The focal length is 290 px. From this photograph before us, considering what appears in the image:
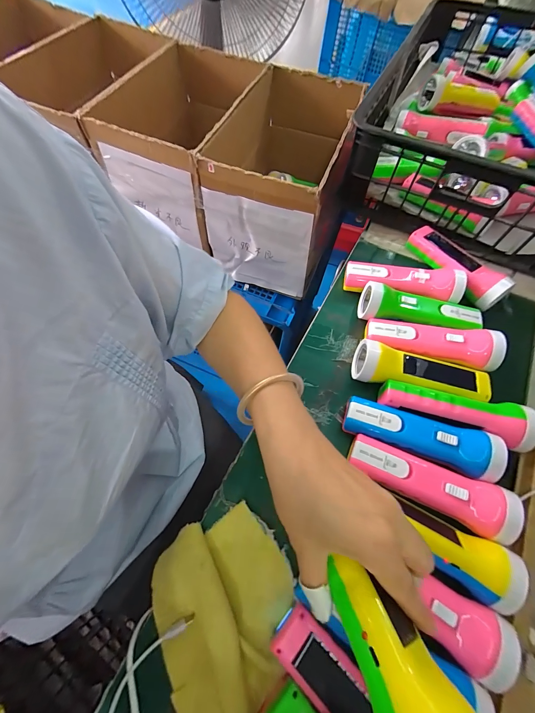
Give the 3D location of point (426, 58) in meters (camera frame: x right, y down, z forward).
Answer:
(0.352, -0.661, 0.637)

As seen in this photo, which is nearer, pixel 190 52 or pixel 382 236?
pixel 382 236

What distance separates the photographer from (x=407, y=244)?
474mm

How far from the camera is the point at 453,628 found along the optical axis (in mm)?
242

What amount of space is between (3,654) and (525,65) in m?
1.395

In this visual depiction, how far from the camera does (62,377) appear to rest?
17.9 centimetres

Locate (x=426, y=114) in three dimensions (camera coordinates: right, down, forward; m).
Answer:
(0.318, -0.483, 0.574)

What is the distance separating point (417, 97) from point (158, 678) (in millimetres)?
954

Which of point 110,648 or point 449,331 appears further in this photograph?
point 110,648

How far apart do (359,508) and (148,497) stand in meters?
0.323

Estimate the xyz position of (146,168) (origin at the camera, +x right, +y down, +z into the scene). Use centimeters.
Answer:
(-21.2, -32.9, 50.2)

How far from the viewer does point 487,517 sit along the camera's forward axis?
28.2cm

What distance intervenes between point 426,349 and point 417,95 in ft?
1.830

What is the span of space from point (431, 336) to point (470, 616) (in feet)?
0.926

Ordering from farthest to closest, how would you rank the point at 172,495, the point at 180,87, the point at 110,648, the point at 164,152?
the point at 180,87 > the point at 110,648 > the point at 164,152 > the point at 172,495

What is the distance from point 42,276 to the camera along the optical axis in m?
0.164

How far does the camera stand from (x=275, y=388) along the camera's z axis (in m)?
0.225

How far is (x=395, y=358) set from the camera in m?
0.353

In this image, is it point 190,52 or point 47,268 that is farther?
point 190,52

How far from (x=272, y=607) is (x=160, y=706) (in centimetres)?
11.8

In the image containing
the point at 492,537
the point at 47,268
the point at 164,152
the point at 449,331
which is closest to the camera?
the point at 47,268

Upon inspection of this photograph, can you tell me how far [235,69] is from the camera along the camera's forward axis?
2.022ft

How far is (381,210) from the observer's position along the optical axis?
52.7 cm
